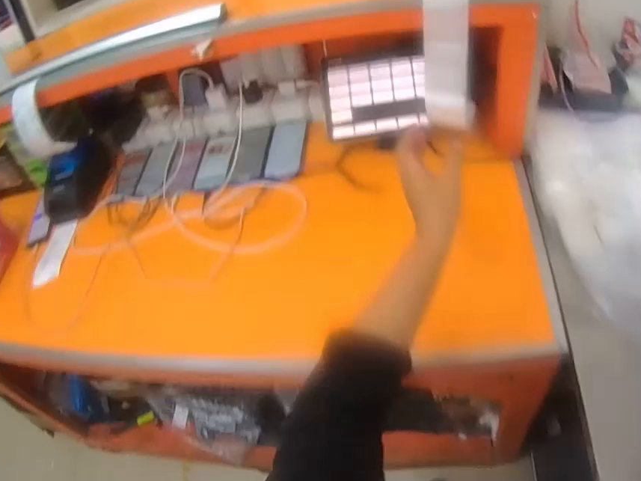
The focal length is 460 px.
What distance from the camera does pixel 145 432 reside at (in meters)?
1.429

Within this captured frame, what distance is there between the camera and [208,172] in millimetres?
910

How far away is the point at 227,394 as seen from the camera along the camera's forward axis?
1292mm

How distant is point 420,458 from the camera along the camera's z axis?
3.835 feet

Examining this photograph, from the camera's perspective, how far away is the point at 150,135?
1.030 m

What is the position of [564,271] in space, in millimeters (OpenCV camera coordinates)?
(352, 47, 599)

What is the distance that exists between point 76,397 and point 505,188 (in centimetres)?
163.4

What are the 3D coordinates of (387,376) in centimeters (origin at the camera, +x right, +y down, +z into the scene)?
(5.4, 11.8, 38.4)

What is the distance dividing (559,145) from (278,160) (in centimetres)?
53.1

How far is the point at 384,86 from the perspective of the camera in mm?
786

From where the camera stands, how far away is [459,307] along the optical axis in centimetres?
62.1

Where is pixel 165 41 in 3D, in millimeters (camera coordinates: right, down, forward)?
(-278, -313, 681)

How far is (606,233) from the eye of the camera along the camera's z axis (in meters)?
0.607

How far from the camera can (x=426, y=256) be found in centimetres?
44.4

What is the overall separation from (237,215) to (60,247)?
1.505 ft

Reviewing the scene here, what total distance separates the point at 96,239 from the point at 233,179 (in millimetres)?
329
